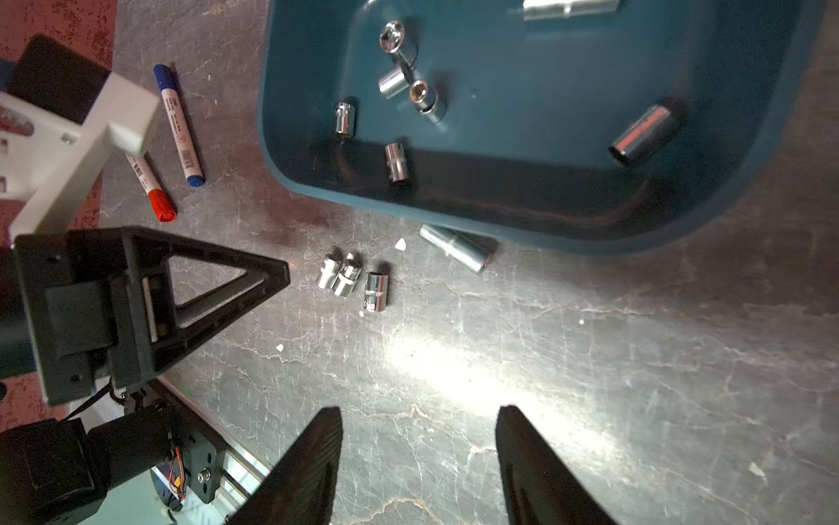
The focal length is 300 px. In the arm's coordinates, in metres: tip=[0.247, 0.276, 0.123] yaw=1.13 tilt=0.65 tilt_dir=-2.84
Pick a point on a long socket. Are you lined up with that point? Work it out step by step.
Long socket: pixel (458, 247)
Where the gripper would land if lowered straight down: (492, 340)
Gap right in the image ≈ -0.018 m
Gap up in the image ≈ 0.056 m
Image right, in the arm's axes = (cos(yaw), sin(yaw)) = (cos(1.13), sin(1.13)) = (0.427, 0.904)
Image up, in the arm's axes = (-sin(yaw), cos(yaw)) = (-0.904, 0.427)
Move = gap right · image right + gap up · image up = -0.018 · (0.427, 0.904) + 0.056 · (-0.904, 0.427) = (-0.058, 0.008) m
Target = tip + move = (0.247, 0.276) + (-0.058, 0.008) = (0.189, 0.284) m
Distance to move = √((-0.058)² + 0.008²) = 0.059 m
Lined up (within 0.02 m)? 0.059 ≥ 0.02, so no
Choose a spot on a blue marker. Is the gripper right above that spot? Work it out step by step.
Blue marker: pixel (179, 125)
Where the gripper would land if lowered straight down: (492, 340)
Gap right in the image ≈ -0.338 m
Gap up in the image ≈ 0.187 m
Image right, in the arm's axes = (cos(yaw), sin(yaw)) = (cos(1.13), sin(1.13)) = (0.427, 0.904)
Image up, in the arm's axes = (-sin(yaw), cos(yaw)) = (-0.904, 0.427)
Move = gap right · image right + gap up · image up = -0.338 · (0.427, 0.904) + 0.187 · (-0.904, 0.427) = (-0.313, -0.226) m
Target = tip + move = (0.247, 0.276) + (-0.313, -0.226) = (-0.066, 0.050) m
Distance to move = √((-0.313)² + (-0.226)²) = 0.386 m
Lined up (within 0.02 m)? 0.386 ≥ 0.02, so no
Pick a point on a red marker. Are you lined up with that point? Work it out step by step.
Red marker: pixel (152, 190)
Where the gripper would land if lowered straight down: (492, 340)
Gap right in the image ≈ -0.394 m
Gap up in the image ≈ 0.123 m
Image right, in the arm's axes = (cos(yaw), sin(yaw)) = (cos(1.13), sin(1.13)) = (0.427, 0.904)
Image up, in the arm's axes = (-sin(yaw), cos(yaw)) = (-0.904, 0.427)
Move = gap right · image right + gap up · image up = -0.394 · (0.427, 0.904) + 0.123 · (-0.904, 0.427) = (-0.279, -0.304) m
Target = tip + move = (0.247, 0.276) + (-0.279, -0.304) = (-0.032, -0.028) m
Distance to move = √((-0.279)² + (-0.304)²) = 0.413 m
Lined up (within 0.02 m)? 0.413 ≥ 0.02, so no
